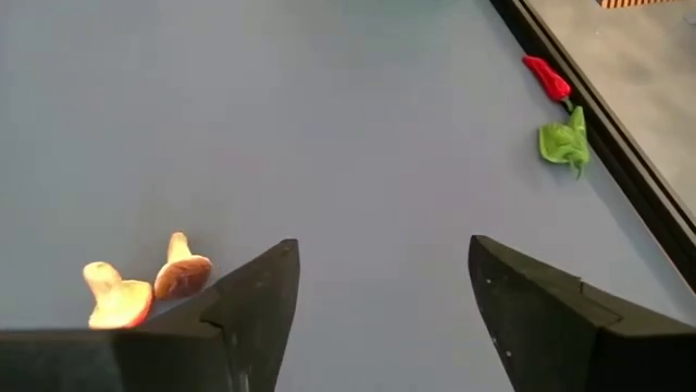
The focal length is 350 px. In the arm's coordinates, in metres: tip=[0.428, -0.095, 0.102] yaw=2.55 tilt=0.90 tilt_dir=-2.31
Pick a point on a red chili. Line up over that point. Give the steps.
Red chili: at (557, 87)
Spot straight below the gripper: (334, 316)
Error right in the image ≈ 0.184 m
Error up in the image ≈ 0.190 m
Image right, in the arm's axes = (cos(yaw), sin(yaw)) = (cos(2.55), sin(2.55)) = (-0.830, 0.558)
Image up, in the arm's axes = (-sin(yaw), cos(yaw)) = (-0.558, -0.830)
Move = error right × image right + error up × image up = 0.184 × (-0.830, 0.558) + 0.190 × (-0.558, -0.830) = (-0.259, -0.055) m
Target = tip + move = (0.428, -0.095) + (-0.259, -0.055) = (0.169, -0.150) m
Length of the move = √((-0.259)² + (-0.055)²) = 0.265 m
Lined up before the move (within 0.02 m)? 0.265 ≥ 0.02, so no
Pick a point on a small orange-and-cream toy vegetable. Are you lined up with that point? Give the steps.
Small orange-and-cream toy vegetable: at (122, 295)
Spot straight below the gripper: (334, 316)
Error right in the image ≈ -0.103 m
Error up in the image ≈ 0.002 m
Image right, in the arm's axes = (cos(yaw), sin(yaw)) = (cos(2.55), sin(2.55)) = (-0.830, 0.558)
Image up, in the arm's axes = (-sin(yaw), cos(yaw)) = (-0.558, -0.830)
Move = error right × image right + error up × image up = -0.103 × (-0.830, 0.558) + 0.002 × (-0.558, -0.830) = (0.084, -0.059) m
Target = tip + move = (0.428, -0.095) + (0.084, -0.059) = (0.512, -0.154) m
Length of the move = √(0.084² + (-0.059)²) = 0.103 m
Lined up (within 0.02 m)? 0.103 ≥ 0.02, so no
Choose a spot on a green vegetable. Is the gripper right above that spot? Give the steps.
Green vegetable: at (563, 148)
Spot straight below the gripper: (334, 316)
Error right in the image ≈ 0.166 m
Error up in the image ≈ 0.121 m
Image right, in the arm's axes = (cos(yaw), sin(yaw)) = (cos(2.55), sin(2.55)) = (-0.830, 0.558)
Image up, in the arm's axes = (-sin(yaw), cos(yaw)) = (-0.558, -0.830)
Move = error right × image right + error up × image up = 0.166 × (-0.830, 0.558) + 0.121 × (-0.558, -0.830) = (-0.205, -0.008) m
Target = tip + move = (0.428, -0.095) + (-0.205, -0.008) = (0.223, -0.103) m
Length of the move = √((-0.205)² + (-0.008)²) = 0.205 m
Lined up (within 0.02 m)? 0.205 ≥ 0.02, so no
